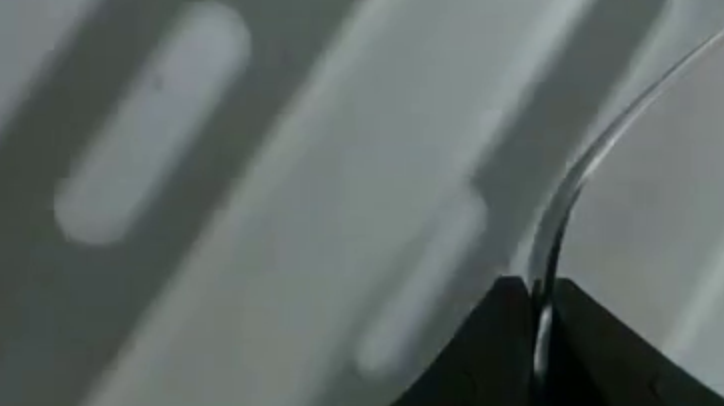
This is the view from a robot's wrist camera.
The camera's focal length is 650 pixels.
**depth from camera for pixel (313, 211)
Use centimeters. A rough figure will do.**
Its depth is about 12 centimeters.

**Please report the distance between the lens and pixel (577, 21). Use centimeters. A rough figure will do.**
It's about 13 centimeters away.

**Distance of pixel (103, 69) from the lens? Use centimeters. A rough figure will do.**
About 10 centimeters.

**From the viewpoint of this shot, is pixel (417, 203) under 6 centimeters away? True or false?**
False

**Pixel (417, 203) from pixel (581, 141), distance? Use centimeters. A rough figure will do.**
That's roughly 4 centimeters.

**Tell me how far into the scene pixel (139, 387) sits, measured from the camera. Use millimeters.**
About 116 millimeters from the camera.

